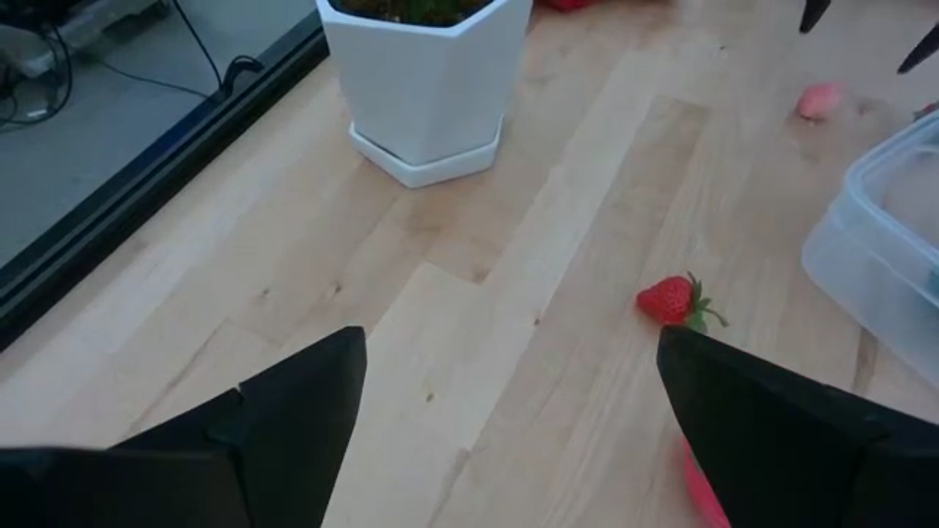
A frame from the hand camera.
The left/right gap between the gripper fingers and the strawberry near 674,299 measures 116 mm right.
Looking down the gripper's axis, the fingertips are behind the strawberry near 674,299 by 178 mm.
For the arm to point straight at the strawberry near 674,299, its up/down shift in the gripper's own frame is 65 mm down.
